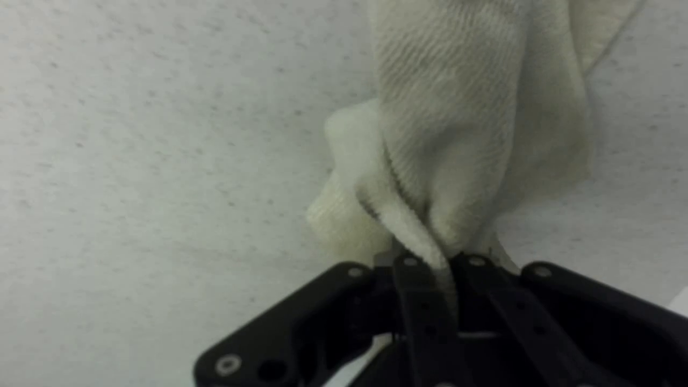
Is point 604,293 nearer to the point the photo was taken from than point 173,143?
Yes
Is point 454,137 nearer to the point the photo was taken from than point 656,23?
Yes
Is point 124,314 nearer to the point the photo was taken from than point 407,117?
No
